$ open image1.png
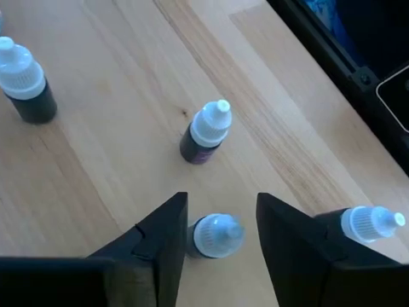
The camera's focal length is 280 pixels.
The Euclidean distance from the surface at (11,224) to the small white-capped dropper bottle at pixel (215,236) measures nine centimetres.
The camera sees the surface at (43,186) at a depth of thirteen centimetres.
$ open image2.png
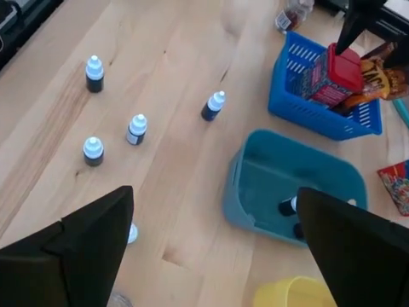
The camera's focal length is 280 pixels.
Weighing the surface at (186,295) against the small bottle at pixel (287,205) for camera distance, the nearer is the surface at (186,295).
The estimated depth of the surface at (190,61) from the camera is thirty-eight centimetres.
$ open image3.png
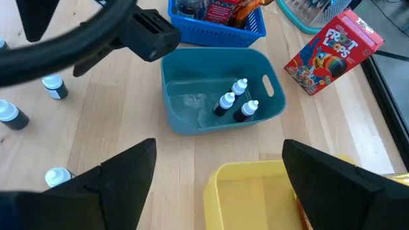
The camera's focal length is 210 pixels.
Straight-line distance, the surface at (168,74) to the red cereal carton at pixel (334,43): twenty-four centimetres.
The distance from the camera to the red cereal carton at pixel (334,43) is thirty-one centimetres.
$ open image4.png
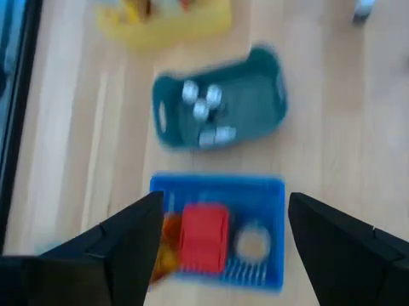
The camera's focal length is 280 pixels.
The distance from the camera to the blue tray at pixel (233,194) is thirty-five centimetres.
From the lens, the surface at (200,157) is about thirty-seven centimetres away.
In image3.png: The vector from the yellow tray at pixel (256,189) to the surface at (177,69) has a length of nineteen centimetres.
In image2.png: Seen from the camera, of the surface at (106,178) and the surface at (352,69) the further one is the surface at (352,69).
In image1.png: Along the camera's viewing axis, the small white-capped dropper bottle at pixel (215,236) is ten centimetres out.
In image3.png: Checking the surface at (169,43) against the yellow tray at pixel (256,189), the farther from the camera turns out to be the yellow tray at pixel (256,189).
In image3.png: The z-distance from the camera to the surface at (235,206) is twenty-six centimetres.
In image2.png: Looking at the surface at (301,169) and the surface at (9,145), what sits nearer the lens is the surface at (9,145).
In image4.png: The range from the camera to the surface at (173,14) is thirty-four centimetres.
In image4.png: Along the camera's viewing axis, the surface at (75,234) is forty-one centimetres out.
